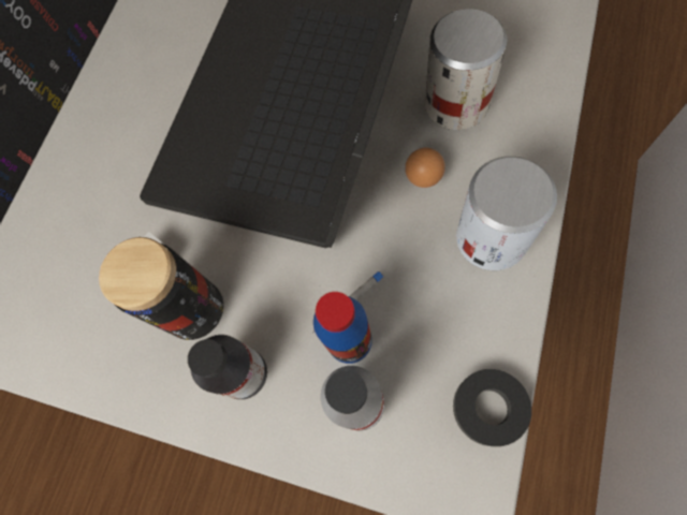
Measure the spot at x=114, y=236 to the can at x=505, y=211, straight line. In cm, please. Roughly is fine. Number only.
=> 43
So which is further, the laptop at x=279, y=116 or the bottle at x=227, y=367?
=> laptop
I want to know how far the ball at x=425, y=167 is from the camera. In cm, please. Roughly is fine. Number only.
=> 54
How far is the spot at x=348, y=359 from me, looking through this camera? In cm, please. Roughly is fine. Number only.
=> 49
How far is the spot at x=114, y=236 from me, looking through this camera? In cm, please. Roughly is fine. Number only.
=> 59
